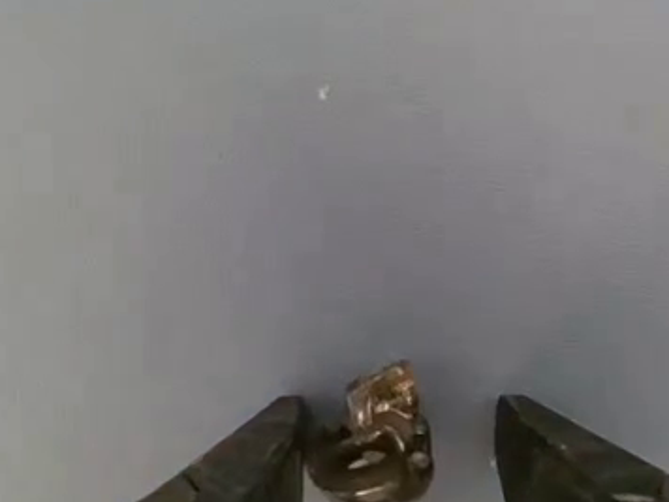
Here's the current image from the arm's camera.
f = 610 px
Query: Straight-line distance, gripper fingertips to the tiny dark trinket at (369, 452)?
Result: 14 mm
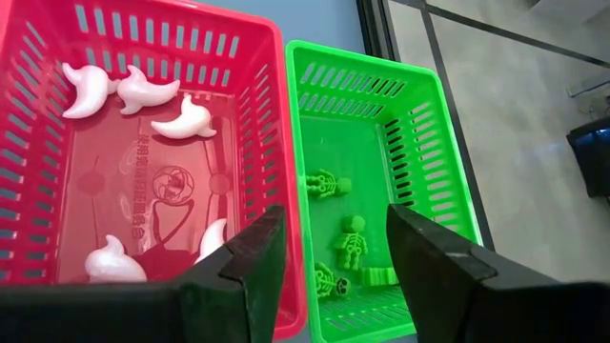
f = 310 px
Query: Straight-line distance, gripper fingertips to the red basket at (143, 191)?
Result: 109 mm
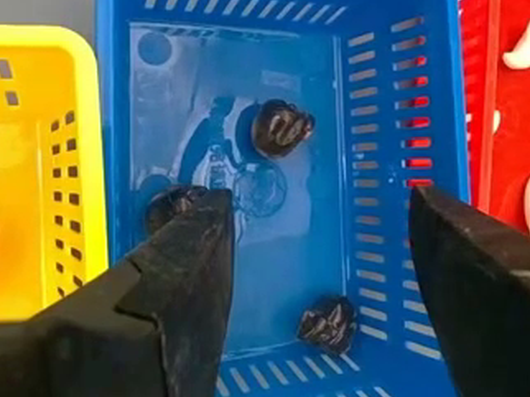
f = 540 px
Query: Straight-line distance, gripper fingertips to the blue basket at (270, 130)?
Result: 87 mm
